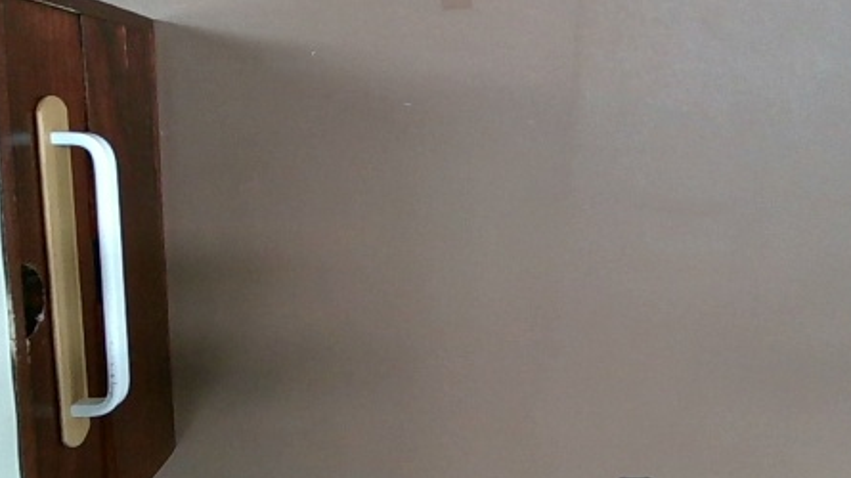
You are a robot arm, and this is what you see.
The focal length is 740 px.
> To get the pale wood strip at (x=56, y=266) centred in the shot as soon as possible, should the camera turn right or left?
Left.
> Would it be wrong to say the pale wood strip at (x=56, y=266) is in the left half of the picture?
No.
